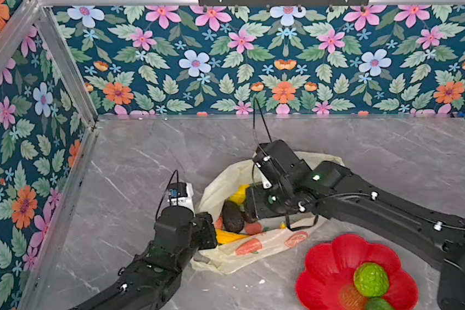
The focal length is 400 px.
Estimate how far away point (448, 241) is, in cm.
49.7
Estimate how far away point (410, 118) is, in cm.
125.4
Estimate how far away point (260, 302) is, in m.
0.883
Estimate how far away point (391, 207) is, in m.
0.555
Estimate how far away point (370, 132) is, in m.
1.207
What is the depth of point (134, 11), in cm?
99.3
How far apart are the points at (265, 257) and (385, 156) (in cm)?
47.1
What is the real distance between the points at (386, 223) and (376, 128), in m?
0.707
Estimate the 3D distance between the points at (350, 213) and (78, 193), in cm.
79.3
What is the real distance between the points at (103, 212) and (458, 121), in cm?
105.9
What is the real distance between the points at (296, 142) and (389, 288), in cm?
47.2
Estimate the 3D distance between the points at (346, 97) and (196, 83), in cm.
44.9
